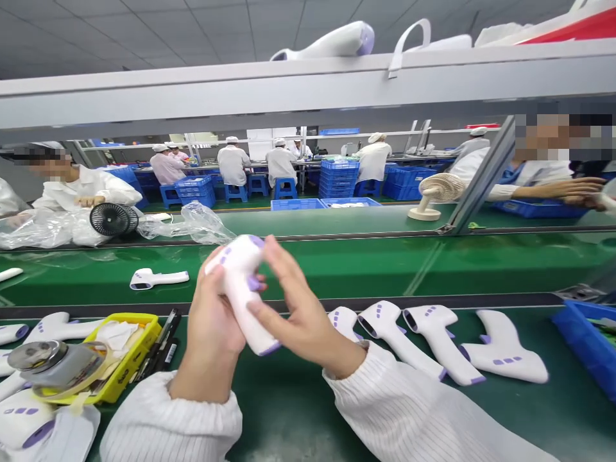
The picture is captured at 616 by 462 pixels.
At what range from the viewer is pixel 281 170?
3344mm

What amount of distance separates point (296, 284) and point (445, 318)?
37.0cm

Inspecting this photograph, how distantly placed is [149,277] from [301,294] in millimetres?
507

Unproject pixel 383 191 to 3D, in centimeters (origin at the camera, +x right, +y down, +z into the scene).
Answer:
(137.8, -100.4, 418.3)

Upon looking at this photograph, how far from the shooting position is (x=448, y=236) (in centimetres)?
85.2

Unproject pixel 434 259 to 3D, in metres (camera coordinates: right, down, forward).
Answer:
(0.499, 0.154, 0.936)

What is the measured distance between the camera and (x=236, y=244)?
0.204 meters

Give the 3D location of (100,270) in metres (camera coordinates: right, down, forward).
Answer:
(-1.550, 0.397, 1.235)

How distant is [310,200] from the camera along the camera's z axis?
73.79 inches

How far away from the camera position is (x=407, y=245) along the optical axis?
1.059 metres

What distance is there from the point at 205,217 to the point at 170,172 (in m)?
3.320

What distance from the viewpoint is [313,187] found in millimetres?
4566

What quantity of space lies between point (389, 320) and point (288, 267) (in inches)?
12.07

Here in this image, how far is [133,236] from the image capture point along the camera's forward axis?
705 millimetres

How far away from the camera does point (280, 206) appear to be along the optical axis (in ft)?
5.667

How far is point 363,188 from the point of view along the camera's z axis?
407.4 cm
